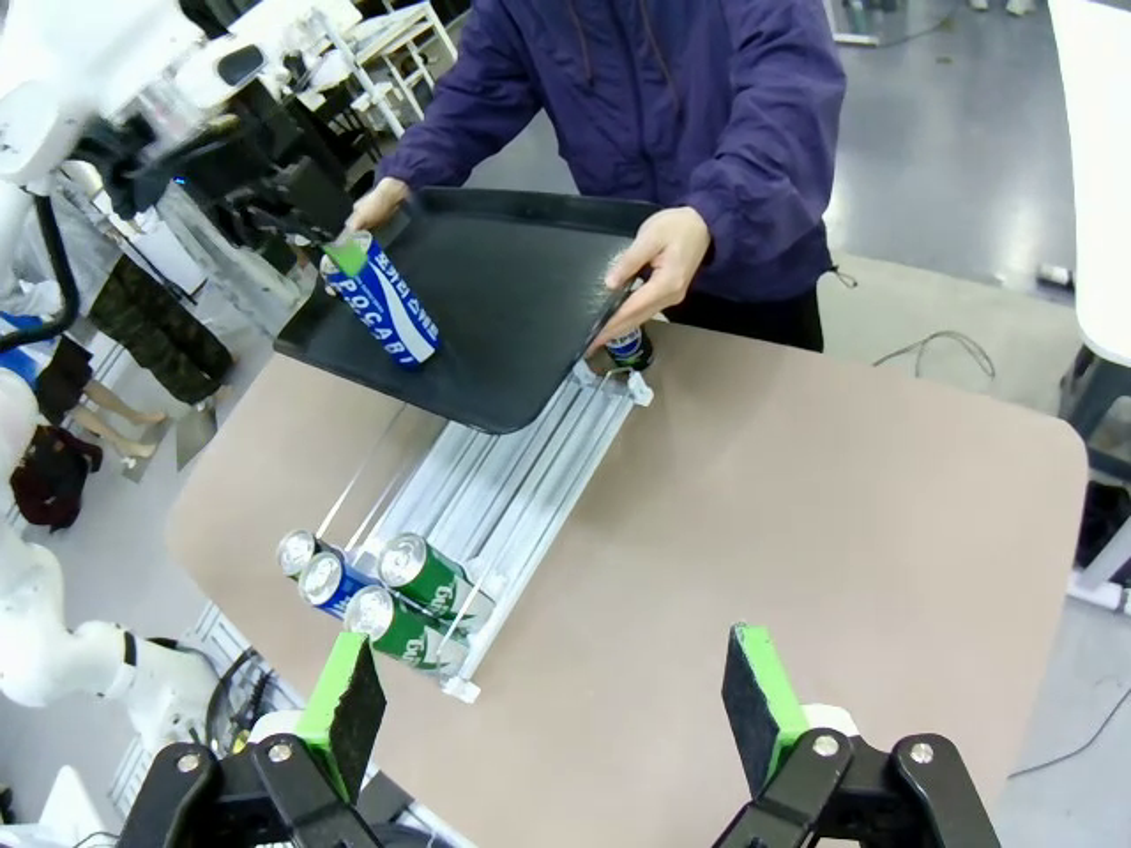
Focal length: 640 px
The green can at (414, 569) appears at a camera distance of 511 millimeters.
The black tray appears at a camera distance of 624 millimeters.
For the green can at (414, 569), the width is 45 millimeters.
